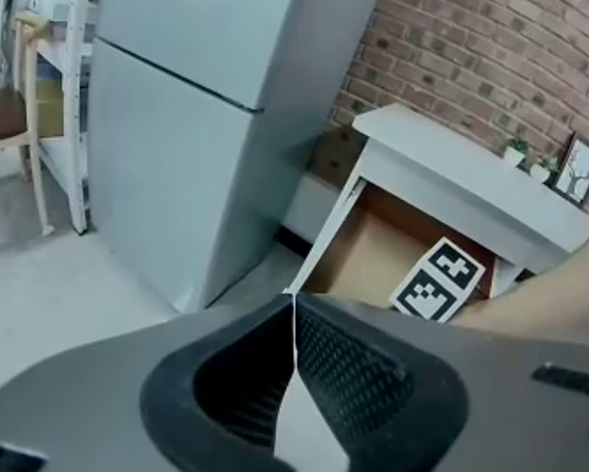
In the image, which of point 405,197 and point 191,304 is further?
point 191,304

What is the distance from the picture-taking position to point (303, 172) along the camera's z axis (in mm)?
983

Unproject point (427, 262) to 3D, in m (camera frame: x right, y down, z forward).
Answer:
(0.144, 0.033, 0.283)

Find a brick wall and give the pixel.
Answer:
[559,22]

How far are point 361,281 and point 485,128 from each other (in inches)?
26.62

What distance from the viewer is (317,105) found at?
64.8cm

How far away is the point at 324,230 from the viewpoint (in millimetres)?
501

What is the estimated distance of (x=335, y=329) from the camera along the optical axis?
0.087 m

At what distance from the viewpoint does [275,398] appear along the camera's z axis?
10.5 cm

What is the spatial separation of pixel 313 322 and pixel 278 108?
1.423 ft

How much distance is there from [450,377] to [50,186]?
136.7cm

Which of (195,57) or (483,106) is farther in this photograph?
(483,106)

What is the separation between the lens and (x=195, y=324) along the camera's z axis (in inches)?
3.44

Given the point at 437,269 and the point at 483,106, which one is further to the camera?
the point at 483,106

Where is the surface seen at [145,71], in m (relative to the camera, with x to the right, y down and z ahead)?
(-0.293, -0.304, 0.409)

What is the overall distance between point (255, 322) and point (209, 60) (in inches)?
16.35

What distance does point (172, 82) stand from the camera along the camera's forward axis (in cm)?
39.6

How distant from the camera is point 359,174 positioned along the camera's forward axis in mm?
416
